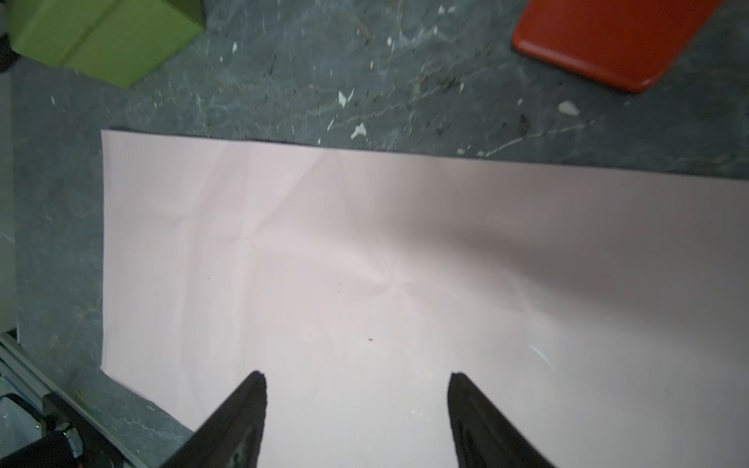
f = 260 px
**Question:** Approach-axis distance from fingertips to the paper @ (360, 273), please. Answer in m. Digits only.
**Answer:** 0.086

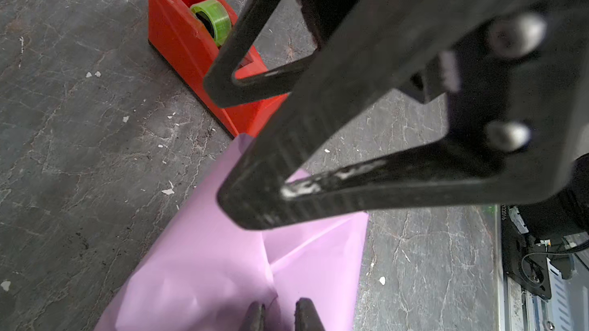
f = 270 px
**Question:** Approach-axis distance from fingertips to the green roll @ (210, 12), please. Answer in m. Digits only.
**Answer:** 0.210

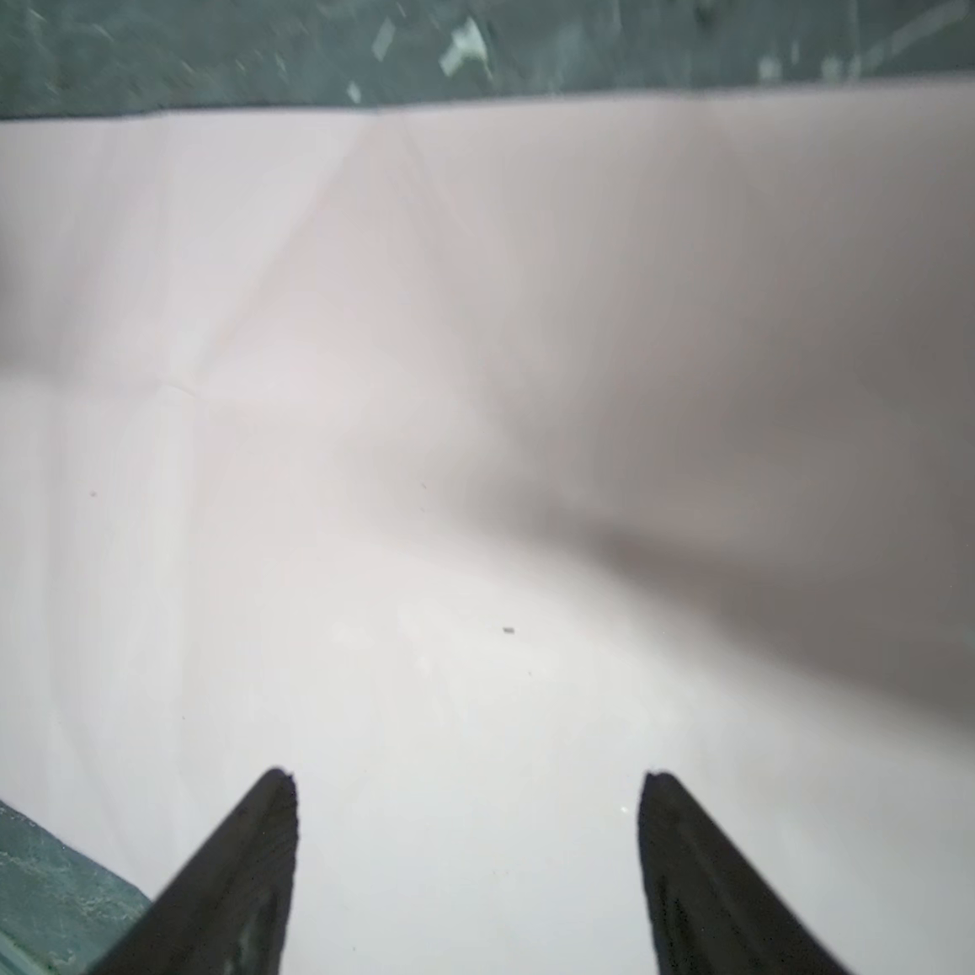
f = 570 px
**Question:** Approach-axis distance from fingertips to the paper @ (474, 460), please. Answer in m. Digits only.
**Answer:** 0.067

